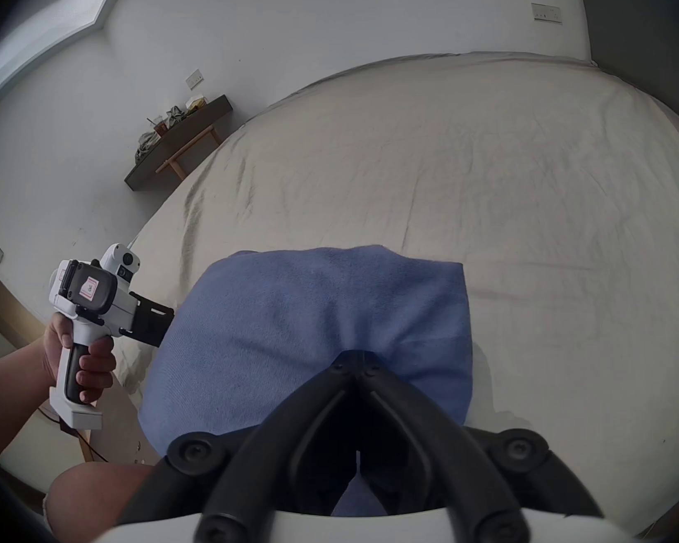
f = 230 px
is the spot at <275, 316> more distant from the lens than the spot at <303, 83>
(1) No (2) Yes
1
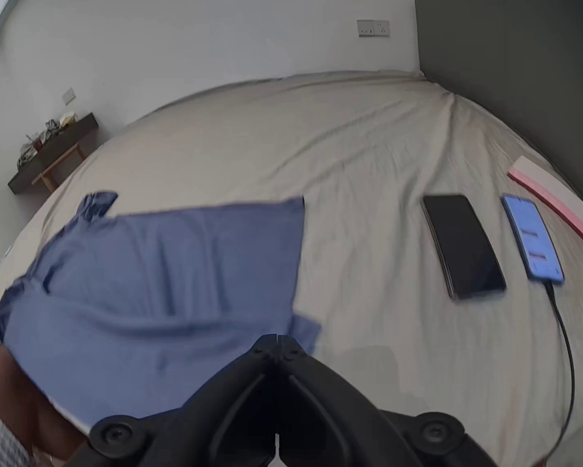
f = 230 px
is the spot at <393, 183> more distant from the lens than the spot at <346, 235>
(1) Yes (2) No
1
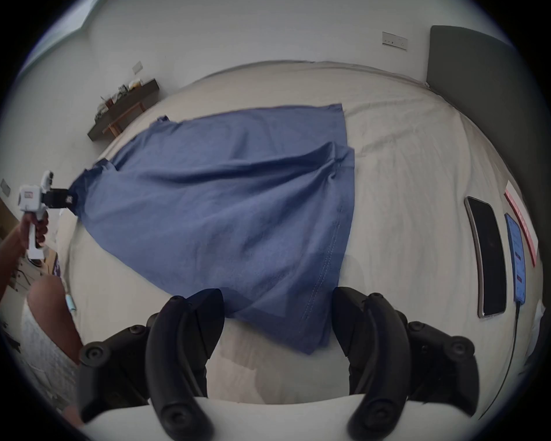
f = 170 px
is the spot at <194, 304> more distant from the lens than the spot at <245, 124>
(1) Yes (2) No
2
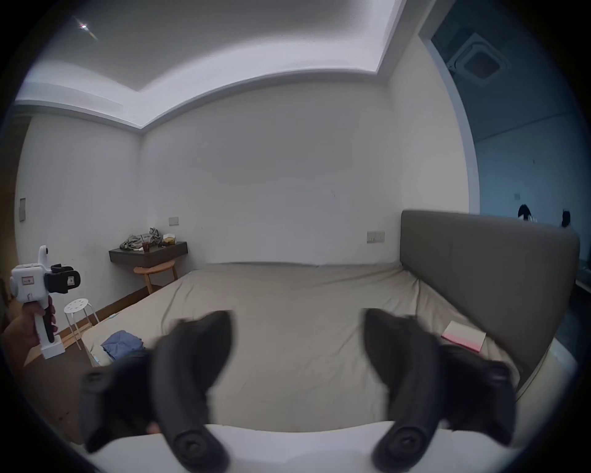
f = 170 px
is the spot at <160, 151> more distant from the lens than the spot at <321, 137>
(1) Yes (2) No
1
